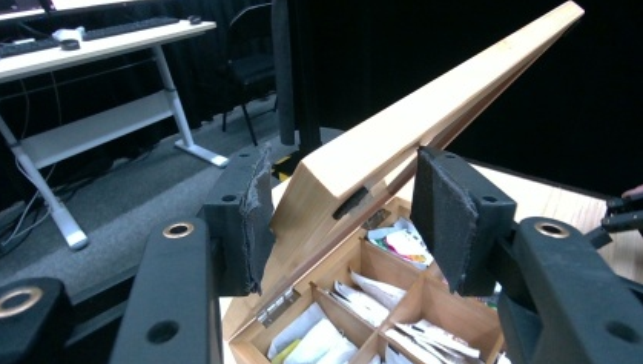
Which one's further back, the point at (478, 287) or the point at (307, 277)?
point at (307, 277)
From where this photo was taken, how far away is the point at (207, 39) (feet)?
7.2
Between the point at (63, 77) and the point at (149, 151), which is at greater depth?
point at (149, 151)
